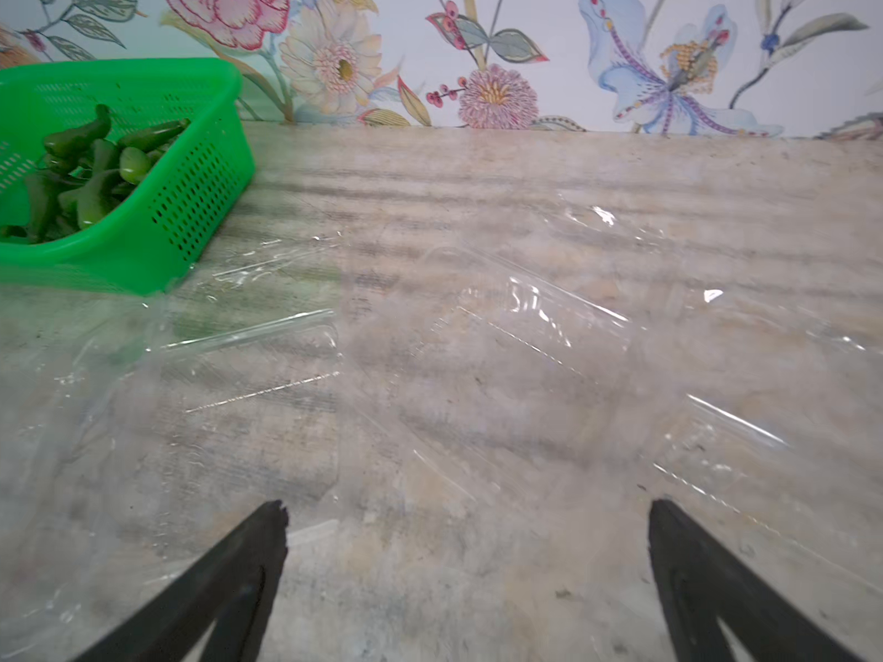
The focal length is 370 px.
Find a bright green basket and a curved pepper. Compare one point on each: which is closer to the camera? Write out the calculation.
Bright green basket: pixel (137, 251), depth ≈ 31.0 cm
Curved pepper: pixel (67, 143), depth ≈ 37.9 cm
Compare the depths: 31.0 < 37.9
Closer: bright green basket
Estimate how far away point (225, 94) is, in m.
0.354
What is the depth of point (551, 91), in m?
0.402
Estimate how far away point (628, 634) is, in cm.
20.0
